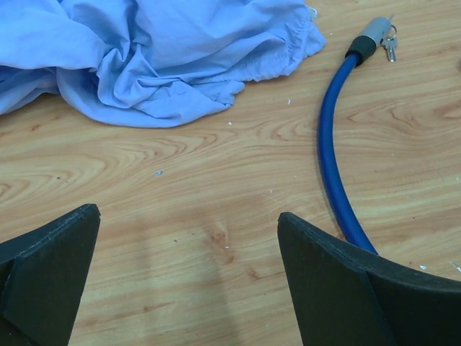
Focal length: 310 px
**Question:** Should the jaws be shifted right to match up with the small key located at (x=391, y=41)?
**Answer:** Yes

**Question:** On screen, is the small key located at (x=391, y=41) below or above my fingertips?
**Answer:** Above

